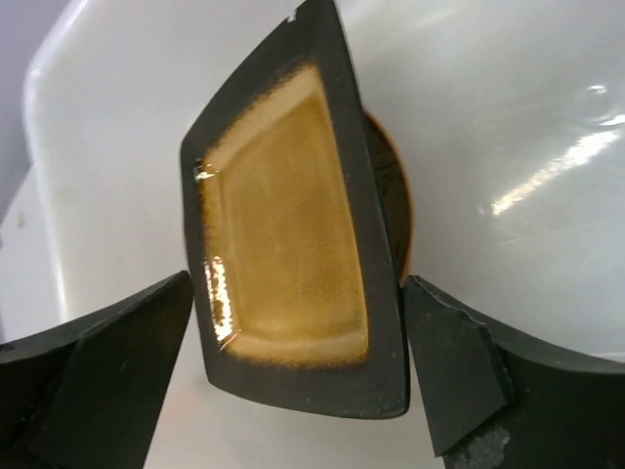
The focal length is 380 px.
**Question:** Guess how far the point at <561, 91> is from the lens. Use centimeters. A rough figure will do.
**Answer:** around 19 cm

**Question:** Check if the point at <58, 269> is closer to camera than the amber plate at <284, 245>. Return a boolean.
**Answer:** false

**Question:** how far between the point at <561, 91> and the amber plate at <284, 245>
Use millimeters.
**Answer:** around 166 mm

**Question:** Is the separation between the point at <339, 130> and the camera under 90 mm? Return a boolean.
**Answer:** false

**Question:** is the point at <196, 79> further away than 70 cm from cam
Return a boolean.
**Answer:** false

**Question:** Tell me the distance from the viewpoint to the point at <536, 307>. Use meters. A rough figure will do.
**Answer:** around 0.20 m

